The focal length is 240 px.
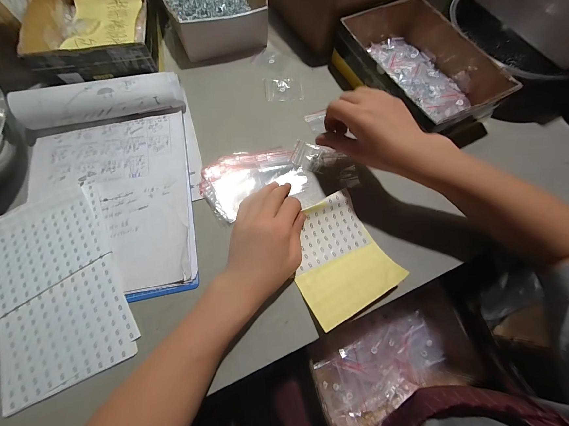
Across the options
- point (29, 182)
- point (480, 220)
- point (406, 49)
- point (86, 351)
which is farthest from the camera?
point (406, 49)

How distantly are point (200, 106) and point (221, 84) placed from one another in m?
0.06

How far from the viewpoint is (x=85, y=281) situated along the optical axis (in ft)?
0.94

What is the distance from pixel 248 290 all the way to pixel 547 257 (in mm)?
361

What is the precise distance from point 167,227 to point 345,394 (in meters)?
0.39

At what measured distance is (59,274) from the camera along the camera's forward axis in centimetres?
28.8

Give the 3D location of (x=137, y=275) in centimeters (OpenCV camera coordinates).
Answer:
(-18.0, 7.6, 29.6)

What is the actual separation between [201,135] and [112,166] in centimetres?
13.3

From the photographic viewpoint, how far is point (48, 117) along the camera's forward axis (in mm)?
339

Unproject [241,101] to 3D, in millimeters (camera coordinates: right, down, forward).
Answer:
(-75, -194, 421)

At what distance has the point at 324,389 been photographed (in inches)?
15.34

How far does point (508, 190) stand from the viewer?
261 mm

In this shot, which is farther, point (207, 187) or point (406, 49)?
point (406, 49)

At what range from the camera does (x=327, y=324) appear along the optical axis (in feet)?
0.91

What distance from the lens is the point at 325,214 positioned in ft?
1.10

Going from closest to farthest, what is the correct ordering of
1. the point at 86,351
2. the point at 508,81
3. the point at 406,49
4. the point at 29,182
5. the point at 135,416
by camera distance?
the point at 135,416 → the point at 86,351 → the point at 29,182 → the point at 508,81 → the point at 406,49

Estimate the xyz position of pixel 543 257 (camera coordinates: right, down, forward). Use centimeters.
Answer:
(31.8, 5.4, 29.7)

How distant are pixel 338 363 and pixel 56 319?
1.295 ft

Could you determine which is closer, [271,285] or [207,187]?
[271,285]

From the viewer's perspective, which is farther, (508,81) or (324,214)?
(508,81)

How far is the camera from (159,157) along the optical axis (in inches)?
13.90

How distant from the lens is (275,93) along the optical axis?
1.403 ft

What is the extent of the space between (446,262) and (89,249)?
18.24 inches
